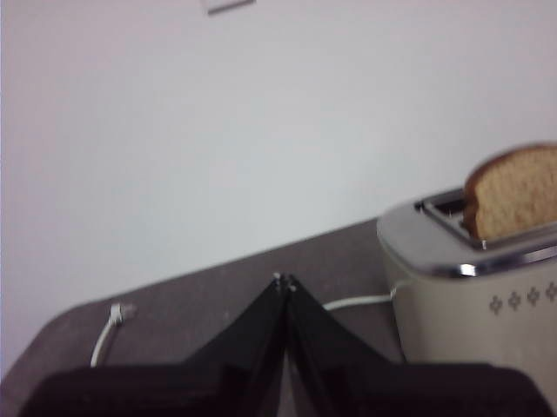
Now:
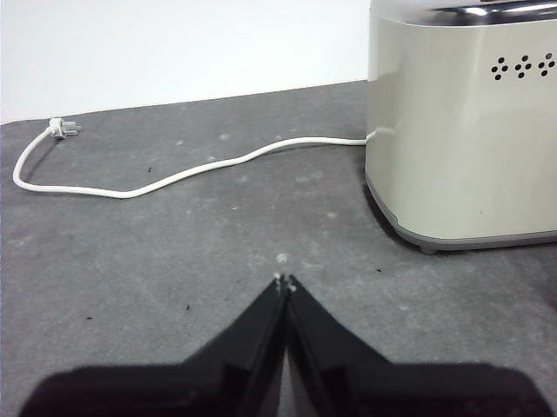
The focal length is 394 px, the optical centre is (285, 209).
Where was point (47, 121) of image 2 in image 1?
[107, 305]
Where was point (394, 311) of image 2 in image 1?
out of view
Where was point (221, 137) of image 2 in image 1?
hidden
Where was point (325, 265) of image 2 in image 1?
out of view
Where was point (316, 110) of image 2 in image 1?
[342, 260]
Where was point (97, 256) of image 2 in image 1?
out of view
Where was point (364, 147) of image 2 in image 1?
[391, 304]
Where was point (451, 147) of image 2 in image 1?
hidden
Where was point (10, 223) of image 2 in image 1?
out of view
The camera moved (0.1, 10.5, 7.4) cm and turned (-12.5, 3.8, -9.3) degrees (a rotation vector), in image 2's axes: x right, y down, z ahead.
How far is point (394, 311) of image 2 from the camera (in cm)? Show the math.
In image 1: out of view, so can't triangulate
Estimated depth ≈ 26.9 cm
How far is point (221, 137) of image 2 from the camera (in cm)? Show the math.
In image 1: hidden, so can't triangulate
Estimated depth ≈ 56.1 cm
